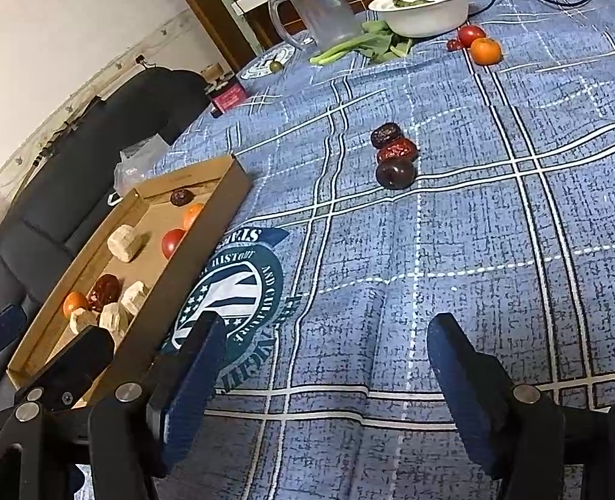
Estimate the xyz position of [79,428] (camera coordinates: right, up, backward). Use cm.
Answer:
(-5.5, -4.4, -7.1)

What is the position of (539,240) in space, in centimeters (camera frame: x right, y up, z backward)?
(12.5, 0.3, -17.4)

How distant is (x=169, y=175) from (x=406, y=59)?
1.007 feet

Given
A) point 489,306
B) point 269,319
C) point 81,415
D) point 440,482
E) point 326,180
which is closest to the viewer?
point 81,415

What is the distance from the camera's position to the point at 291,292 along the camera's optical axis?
248mm

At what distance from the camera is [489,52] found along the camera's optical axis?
299 mm

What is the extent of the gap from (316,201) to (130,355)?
0.618 feet

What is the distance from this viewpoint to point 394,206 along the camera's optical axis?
25.0cm

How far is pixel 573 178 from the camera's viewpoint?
0.604ft

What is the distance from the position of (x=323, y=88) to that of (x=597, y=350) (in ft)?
1.275

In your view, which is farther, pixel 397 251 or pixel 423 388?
pixel 397 251

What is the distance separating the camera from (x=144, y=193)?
46.1cm

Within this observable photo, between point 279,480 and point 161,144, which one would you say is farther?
point 161,144

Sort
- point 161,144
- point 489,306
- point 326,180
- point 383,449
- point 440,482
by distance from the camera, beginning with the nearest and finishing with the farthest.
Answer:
point 440,482, point 383,449, point 489,306, point 326,180, point 161,144

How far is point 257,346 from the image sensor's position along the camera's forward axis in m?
0.227

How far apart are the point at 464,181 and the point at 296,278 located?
131mm

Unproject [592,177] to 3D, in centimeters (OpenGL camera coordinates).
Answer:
(17.2, 4.0, -17.5)

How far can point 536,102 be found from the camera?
0.235 metres

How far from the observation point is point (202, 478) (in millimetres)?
178

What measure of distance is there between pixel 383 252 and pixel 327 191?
0.090 meters

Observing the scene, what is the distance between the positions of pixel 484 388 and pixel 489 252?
13.1 centimetres

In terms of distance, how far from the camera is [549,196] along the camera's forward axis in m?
0.186
